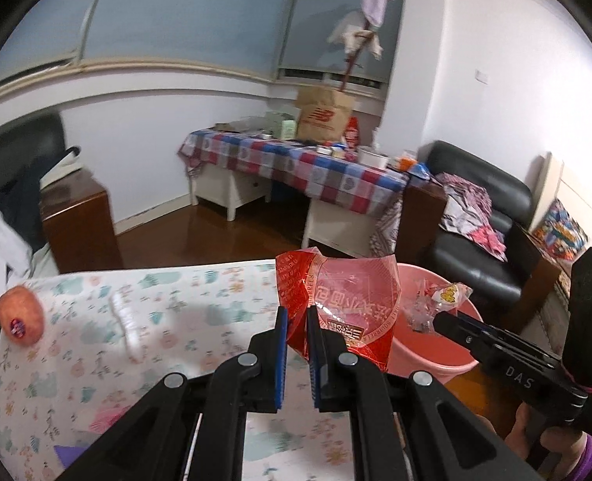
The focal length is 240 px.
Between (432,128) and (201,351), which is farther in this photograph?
(432,128)

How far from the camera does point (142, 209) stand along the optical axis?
1277 millimetres

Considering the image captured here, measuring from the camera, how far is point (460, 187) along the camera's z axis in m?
1.066

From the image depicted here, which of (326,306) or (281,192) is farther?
(281,192)

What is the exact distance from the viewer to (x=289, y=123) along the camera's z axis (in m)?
1.328

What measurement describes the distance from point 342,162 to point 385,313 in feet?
3.362

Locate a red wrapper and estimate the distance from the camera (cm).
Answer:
(339,297), 14.5 cm

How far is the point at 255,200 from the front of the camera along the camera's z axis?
1.822 metres

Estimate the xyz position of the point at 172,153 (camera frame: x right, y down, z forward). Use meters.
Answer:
(-0.783, -0.561, 1.314)

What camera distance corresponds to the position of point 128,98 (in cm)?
86.4

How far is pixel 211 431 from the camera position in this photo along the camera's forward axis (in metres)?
0.043

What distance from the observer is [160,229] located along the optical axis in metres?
1.302

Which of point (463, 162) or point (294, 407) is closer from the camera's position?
point (294, 407)

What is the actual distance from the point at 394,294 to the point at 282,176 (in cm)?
110.5

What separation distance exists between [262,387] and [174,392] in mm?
29

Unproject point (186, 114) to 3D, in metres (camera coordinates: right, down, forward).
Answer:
(-0.689, -0.808, 1.259)

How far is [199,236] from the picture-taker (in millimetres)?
1307

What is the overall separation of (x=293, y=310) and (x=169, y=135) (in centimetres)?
151.1
